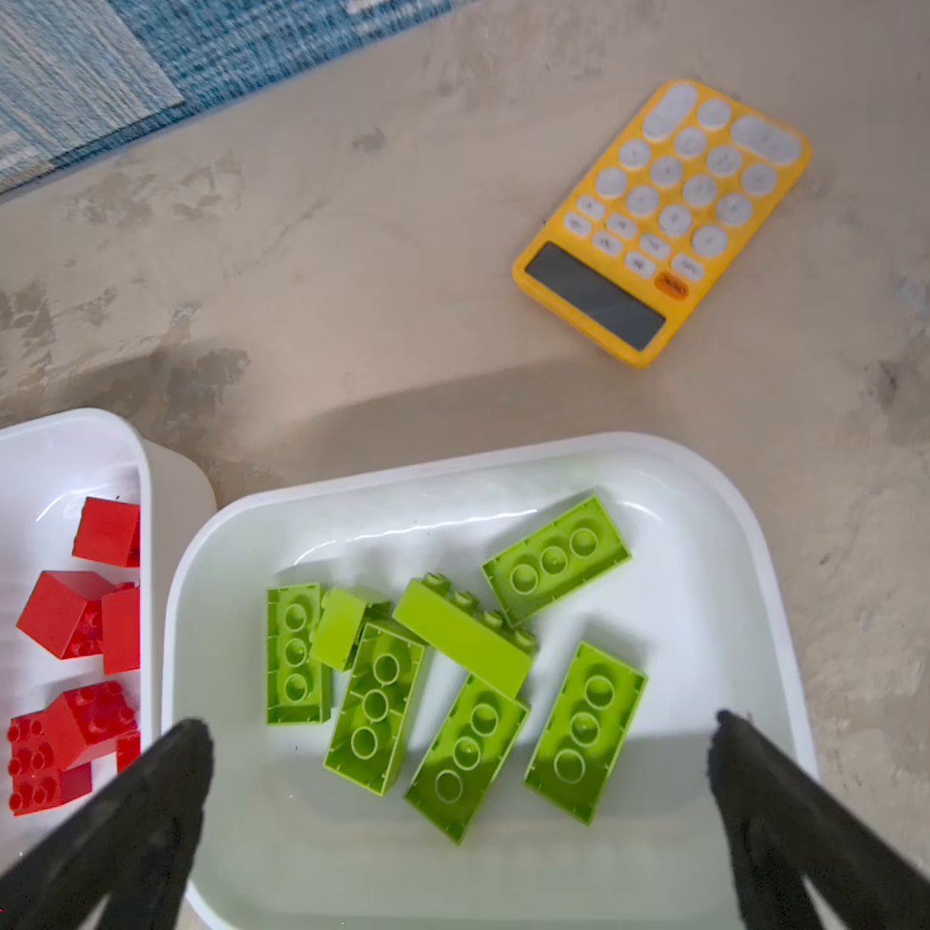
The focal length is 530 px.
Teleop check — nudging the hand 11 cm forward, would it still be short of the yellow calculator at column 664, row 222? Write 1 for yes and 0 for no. 1
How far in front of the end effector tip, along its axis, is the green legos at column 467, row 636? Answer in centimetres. 11.1 cm along the approach axis.
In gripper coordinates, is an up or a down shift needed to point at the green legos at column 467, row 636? Go down.
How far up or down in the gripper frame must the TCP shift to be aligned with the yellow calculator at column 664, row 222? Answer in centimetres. It's 6.8 cm up.
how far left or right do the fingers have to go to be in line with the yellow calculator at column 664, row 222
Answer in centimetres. 10.5 cm right, more or less.
